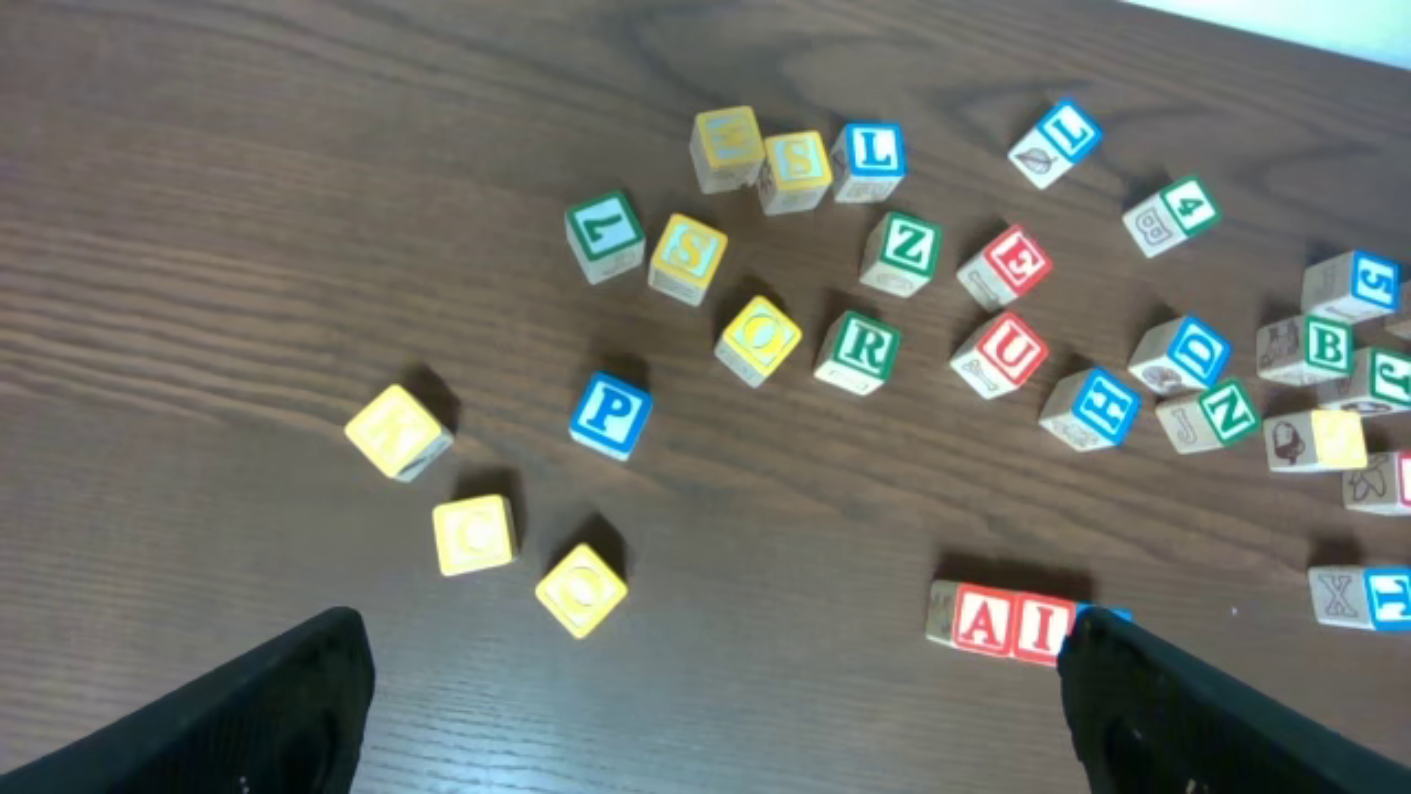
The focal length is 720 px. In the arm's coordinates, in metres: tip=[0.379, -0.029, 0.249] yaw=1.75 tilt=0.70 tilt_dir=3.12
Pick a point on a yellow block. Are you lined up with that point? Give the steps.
Yellow block: at (580, 592)
Spot straight below the gripper: (624, 588)
Error right in the picture ≈ -0.018 m
Error up in the picture ≈ -0.001 m
Picture right, in the arm's axes = (cos(yaw), sin(yaw)) = (cos(1.75), sin(1.75)) = (-0.178, 0.984)
Picture up, in the arm's axes = (-sin(yaw), cos(yaw)) = (-0.984, -0.178)
Move = error right · picture right + error up · picture up = -0.018 · (-0.178, 0.984) + (-0.001) · (-0.984, -0.178) = (0.004, -0.018) m
Target = tip + move = (0.379, -0.029) + (0.004, -0.018) = (0.383, -0.047) m
Distance to move = √(0.004² + (-0.018)²) = 0.018 m
Lined up (within 0.02 m)? 0.018 < 0.02, so yes
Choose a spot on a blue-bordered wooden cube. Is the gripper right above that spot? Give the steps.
Blue-bordered wooden cube: at (614, 409)
Spot straight below the gripper: (624, 588)
Error right in the picture ≈ -0.007 m
Error up in the picture ≈ 0.080 m
Picture right, in the arm's axes = (cos(yaw), sin(yaw)) = (cos(1.75), sin(1.75)) = (-0.178, 0.984)
Picture up, in the arm's axes = (-sin(yaw), cos(yaw)) = (-0.984, -0.178)
Move = error right · picture right + error up · picture up = -0.007 · (-0.178, 0.984) + 0.080 · (-0.984, -0.178) = (-0.077, -0.021) m
Target = tip + move = (0.379, -0.029) + (-0.077, -0.021) = (0.302, -0.050) m
Distance to move = √((-0.077)² + (-0.021)²) = 0.080 m
Lined up (within 0.02 m)? 0.080 ≥ 0.02, so no
